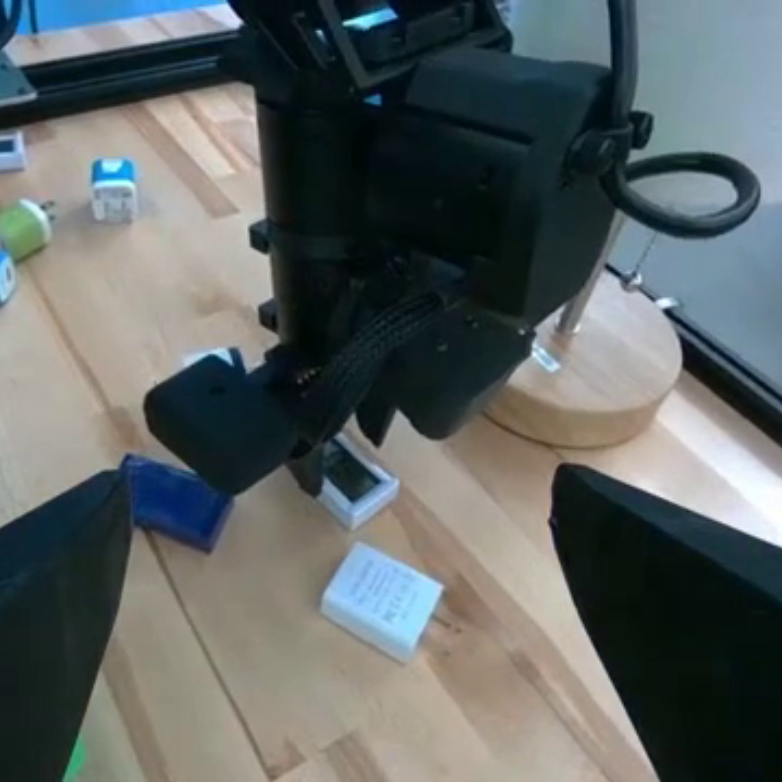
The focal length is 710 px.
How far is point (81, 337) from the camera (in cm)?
45.4
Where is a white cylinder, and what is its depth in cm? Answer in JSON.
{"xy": [765, 72], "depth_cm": 25.0}
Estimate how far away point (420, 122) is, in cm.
21.2
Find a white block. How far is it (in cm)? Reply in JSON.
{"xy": [379, 600], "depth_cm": 32.2}
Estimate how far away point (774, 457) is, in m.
0.422
